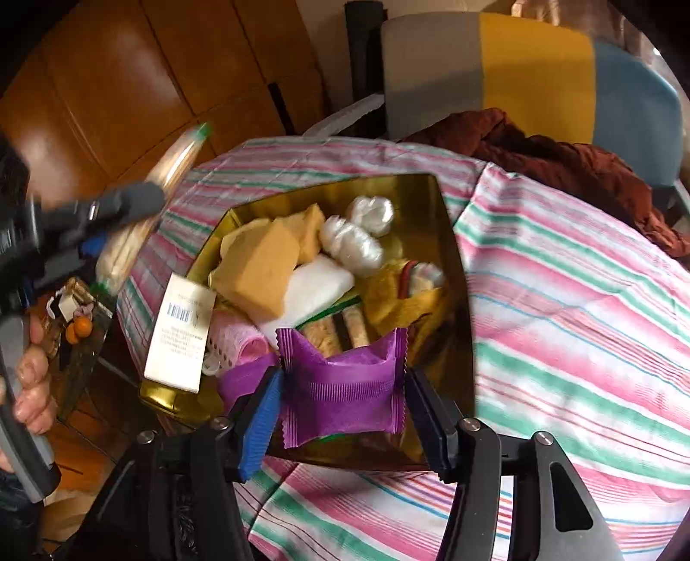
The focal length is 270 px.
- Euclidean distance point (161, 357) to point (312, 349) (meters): 0.15
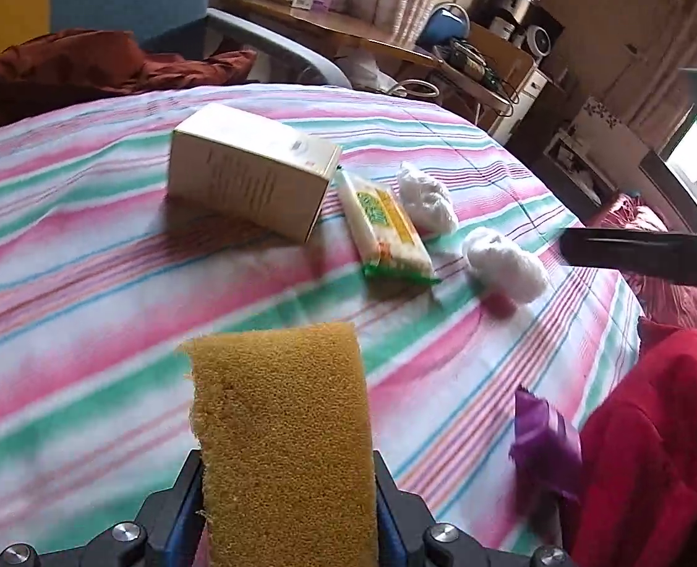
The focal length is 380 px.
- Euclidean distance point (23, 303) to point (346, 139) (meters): 0.32
